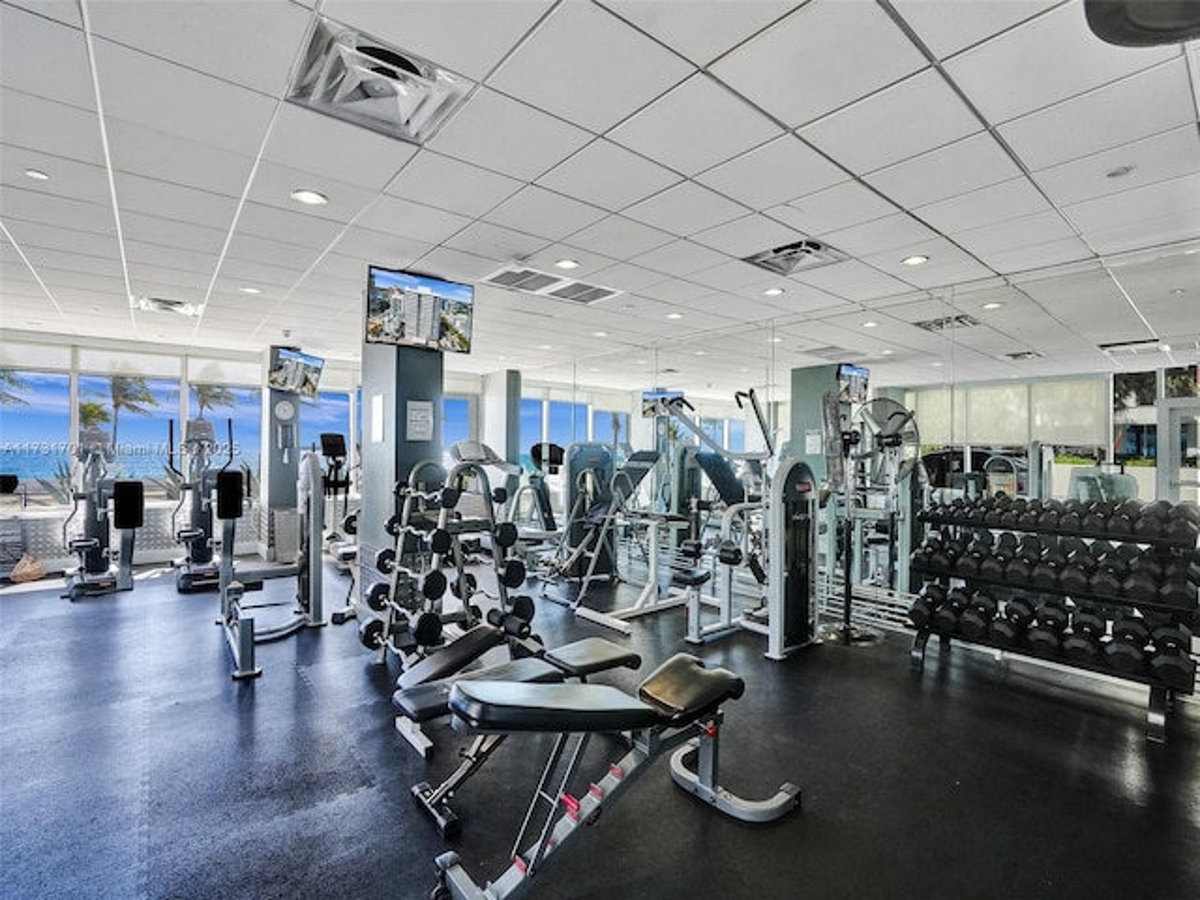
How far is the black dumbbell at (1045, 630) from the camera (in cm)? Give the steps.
Edges: (1054, 601), (1041, 657)
Physical span ≈ 35.6 cm
Span in the image = sqrt((1054 - 1041)^2 + (657 - 601)^2) = 57 px
Focal length ≈ 580 px
Distance from the camera = focal length * physical span / span in the image = 580 * 35.6 / 57 = 362.2 cm
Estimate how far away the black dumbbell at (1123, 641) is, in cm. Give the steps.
Edges: (1127, 614), (1127, 674)
Physical span ≈ 34.0 cm
Span in the image = 674 - 614 = 60 px
Distance from the camera = focal length * physical span / span in the image = 580 * 34.0 / 60 = 328.7 cm
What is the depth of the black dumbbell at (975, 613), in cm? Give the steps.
Edges: (986, 592), (968, 641)
Physical span ≈ 34.6 cm
Span in the image = sqrt((986 - 968)^2 + (641 - 592)^2) = 52 px
Distance from the camera = focal length * physical span / span in the image = 580 * 34.6 / 52 = 385.9 cm
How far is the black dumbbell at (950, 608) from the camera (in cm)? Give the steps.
Edges: (962, 587), (943, 634)
Physical span ≈ 34.8 cm
Span in the image = sqrt((962 - 943)^2 + (634 - 587)^2) = 51 px
Distance from the camera = focal length * physical span / span in the image = 580 * 34.8 / 51 = 395.8 cm
